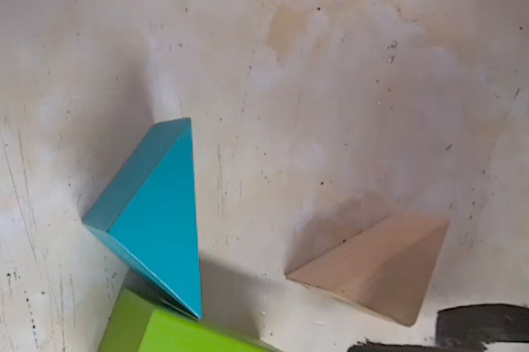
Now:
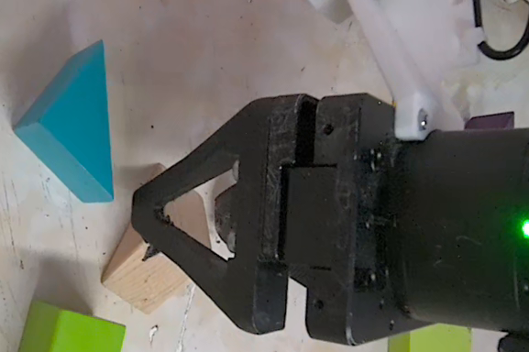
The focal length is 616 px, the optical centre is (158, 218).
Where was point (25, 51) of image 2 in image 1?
[103, 119]
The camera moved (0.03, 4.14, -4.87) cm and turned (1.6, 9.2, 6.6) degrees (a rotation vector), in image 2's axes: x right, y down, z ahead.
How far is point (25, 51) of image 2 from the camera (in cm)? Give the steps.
Same point in image 1: (103, 119)
Lens distortion: small, but non-square pixels can throw off triangulation
Depth by eye ≈ 24.3 cm
